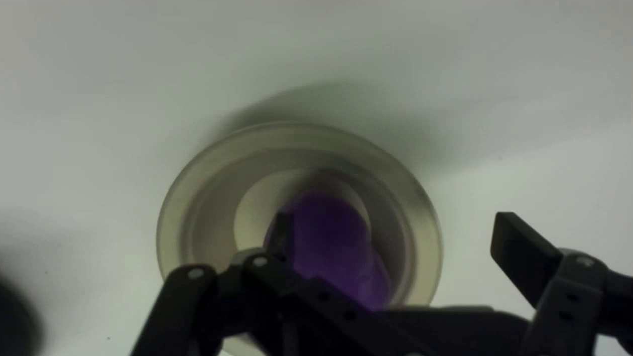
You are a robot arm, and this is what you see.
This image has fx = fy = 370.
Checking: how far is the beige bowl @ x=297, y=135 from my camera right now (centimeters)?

19.1cm, roughly.

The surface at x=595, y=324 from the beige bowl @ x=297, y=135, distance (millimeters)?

~141mm

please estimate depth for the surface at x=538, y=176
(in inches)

Estimated at 8.6in.

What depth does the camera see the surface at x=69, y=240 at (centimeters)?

It's 25.0cm away.

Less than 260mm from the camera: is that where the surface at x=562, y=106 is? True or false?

True

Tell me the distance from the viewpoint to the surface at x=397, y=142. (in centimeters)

Depth: 21.7cm.

